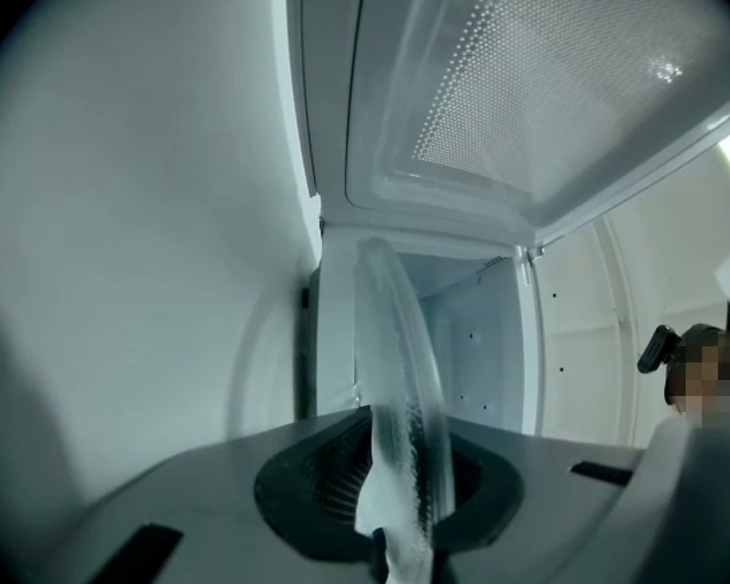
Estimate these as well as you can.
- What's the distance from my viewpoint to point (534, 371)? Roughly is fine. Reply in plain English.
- Maybe 0.16m.
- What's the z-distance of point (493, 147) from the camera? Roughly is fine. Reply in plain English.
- Roughly 0.09m.
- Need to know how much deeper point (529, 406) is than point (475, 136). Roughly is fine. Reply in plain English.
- About 0.07m.
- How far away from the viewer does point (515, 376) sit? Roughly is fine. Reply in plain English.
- Its depth is about 0.17m.
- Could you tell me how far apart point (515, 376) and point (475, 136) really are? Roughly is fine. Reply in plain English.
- 0.23m
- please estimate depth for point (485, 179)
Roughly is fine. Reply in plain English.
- It's roughly 0.11m from the lens.
